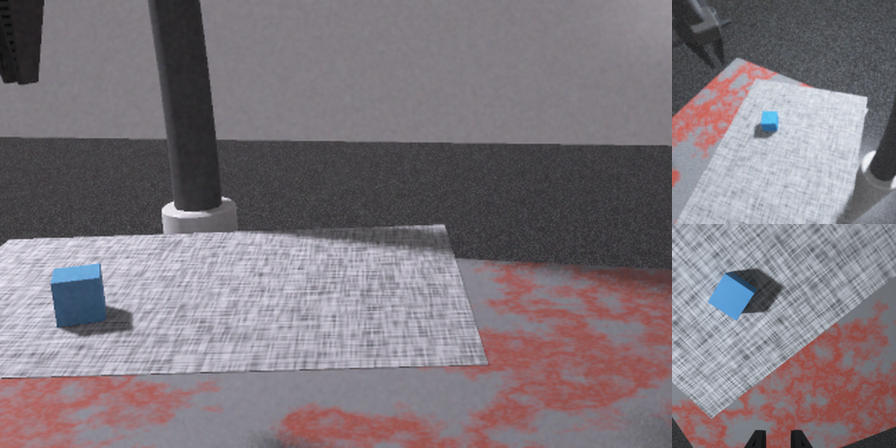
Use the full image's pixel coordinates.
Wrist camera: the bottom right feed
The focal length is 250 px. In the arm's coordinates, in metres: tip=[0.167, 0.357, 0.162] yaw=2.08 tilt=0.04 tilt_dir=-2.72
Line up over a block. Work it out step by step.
Block: pixel (732, 295)
Where the gripper would land: (777, 332)
Error right in the picture ≈ -0.054 m
Error up in the picture ≈ 0.059 m
Picture right, in the arm's axes = (cos(yaw), sin(yaw)) = (cos(2.08), sin(2.08)) = (-0.487, 0.873)
Picture up, in the arm's axes = (-sin(yaw), cos(yaw)) = (-0.873, -0.487)
Move = error right × picture right + error up × picture up = -0.054 × (-0.487, 0.873) + 0.059 × (-0.873, -0.487) = (-0.025, -0.076) m
Target = tip + move = (0.167, 0.357) + (-0.025, -0.076) = (0.142, 0.281) m
Length of the move = √((-0.025)² + (-0.076)²) = 0.080 m
Lined up to begin with (within 0.02 m)? 0.080 ≥ 0.02, so no
